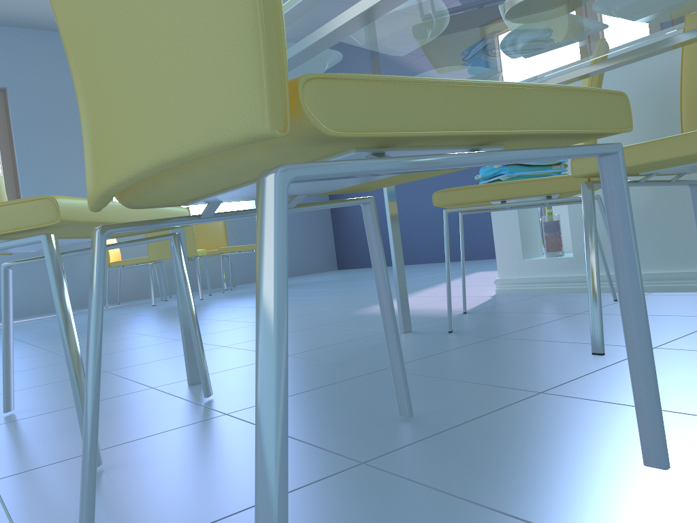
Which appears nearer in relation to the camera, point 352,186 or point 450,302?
point 352,186

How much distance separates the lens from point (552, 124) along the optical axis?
0.51m

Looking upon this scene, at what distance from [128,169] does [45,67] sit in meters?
5.76

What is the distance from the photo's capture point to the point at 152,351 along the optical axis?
1.96 meters

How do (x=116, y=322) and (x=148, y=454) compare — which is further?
(x=116, y=322)

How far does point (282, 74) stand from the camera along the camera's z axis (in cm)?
35

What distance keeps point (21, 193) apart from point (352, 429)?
5242 millimetres

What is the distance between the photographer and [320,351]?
61.6 inches

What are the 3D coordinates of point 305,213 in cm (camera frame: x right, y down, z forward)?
(-49, -55, 691)

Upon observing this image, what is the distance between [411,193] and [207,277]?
2.21 m

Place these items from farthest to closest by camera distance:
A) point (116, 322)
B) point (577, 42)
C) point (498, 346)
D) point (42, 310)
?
point (42, 310), point (116, 322), point (498, 346), point (577, 42)

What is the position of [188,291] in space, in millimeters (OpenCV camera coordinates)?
(-310, 59, 1168)

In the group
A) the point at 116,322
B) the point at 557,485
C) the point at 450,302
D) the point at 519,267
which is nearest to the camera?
the point at 557,485

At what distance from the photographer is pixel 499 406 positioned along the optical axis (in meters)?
0.89

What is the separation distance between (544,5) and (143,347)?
1.71 metres

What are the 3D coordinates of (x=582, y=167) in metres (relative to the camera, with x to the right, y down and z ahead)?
(0.43, -0.17, 1.12)

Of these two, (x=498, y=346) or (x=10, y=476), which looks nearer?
(x=10, y=476)

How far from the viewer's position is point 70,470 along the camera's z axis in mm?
841

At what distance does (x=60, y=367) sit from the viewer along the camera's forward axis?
6.11 ft

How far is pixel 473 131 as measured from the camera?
1.47ft

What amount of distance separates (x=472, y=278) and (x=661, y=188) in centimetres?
154

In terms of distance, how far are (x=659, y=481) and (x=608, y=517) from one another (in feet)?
0.31

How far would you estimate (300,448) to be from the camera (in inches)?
32.0
